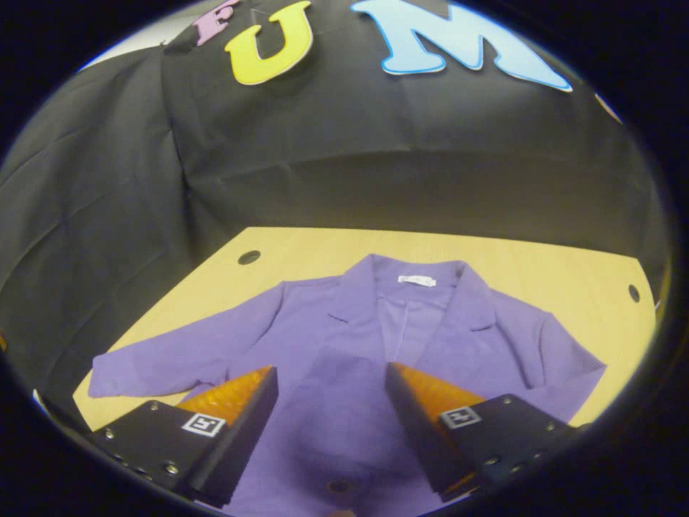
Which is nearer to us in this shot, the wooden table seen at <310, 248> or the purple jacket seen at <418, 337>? the purple jacket
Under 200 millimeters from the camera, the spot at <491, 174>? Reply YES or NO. NO
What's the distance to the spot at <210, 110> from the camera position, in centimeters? approx. 43.5 centimeters
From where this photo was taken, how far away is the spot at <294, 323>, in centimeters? approx. 28.3 centimeters
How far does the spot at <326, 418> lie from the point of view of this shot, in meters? approx. 0.155 meters
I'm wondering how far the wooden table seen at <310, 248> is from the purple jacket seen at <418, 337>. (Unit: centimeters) approx. 30.7 centimeters
